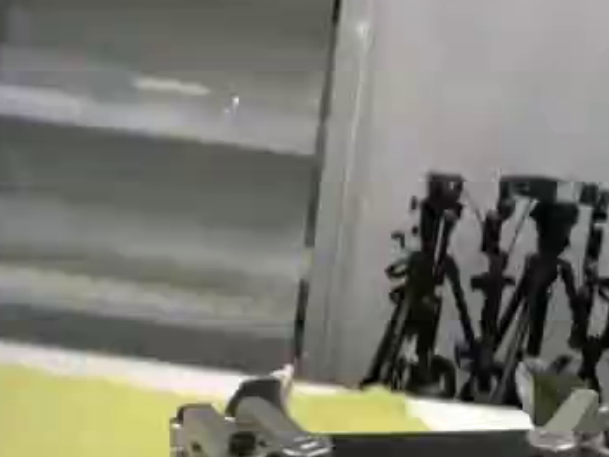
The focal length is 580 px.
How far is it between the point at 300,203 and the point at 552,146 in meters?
0.760

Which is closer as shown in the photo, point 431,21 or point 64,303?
point 64,303

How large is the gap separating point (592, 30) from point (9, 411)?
165.3 centimetres

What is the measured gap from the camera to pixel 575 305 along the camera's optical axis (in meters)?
1.255

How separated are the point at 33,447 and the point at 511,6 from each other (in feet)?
5.159

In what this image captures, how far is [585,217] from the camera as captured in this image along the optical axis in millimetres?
1552

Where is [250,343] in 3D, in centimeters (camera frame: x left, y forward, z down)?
(13.4, 149.9, 29.6)

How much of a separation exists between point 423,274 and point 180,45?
0.880 meters

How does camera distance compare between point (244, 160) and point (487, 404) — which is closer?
point (487, 404)

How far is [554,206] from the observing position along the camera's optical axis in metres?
1.199

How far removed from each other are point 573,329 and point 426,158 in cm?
63.9

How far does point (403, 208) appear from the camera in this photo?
5.390ft

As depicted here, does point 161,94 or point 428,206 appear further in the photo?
point 161,94

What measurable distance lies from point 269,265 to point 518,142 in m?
0.796

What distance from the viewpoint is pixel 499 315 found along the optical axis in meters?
1.328

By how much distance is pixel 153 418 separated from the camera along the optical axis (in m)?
0.563

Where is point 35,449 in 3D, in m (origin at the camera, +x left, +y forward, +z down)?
(0.217, 0.496, 0.181)

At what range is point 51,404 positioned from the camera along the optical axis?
0.579 m

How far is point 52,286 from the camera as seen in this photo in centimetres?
125.0

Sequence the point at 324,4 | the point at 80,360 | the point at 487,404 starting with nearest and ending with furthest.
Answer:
the point at 80,360
the point at 487,404
the point at 324,4

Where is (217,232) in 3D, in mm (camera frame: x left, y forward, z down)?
(219, 1551, 13)

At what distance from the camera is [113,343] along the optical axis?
1553 mm

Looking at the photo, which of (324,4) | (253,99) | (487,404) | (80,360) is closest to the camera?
(80,360)
